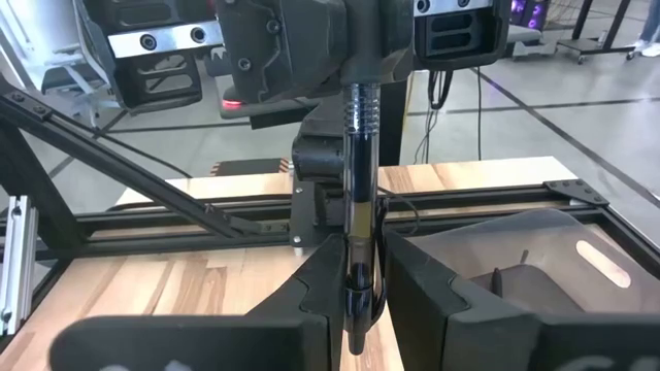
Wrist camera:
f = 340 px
Report the depth value at the point at column 628, row 47.
4076 mm

Is the point at column 556, row 240 in excess of 200 mm from the lens? Return a boolean.
true

Compare the point at column 399, row 179 with the point at column 44, row 181: which one is closer to the camera?
the point at column 44, row 181

What's the distance to the point at column 571, row 194 from the camera position?
487 mm

The point at column 417, row 275 or the point at column 383, row 321: which one is nearer the camera?
the point at column 417, row 275

Can you estimate how far the bin at column 536, row 257 is from the point at column 44, row 181?
589 mm

From the camera's point of view, is the bin at column 536, row 257 more than 300 mm away? Return a boolean.
true

How far apart, point to point, are the point at column 628, row 47 and the point at column 571, row 194?
5177 mm

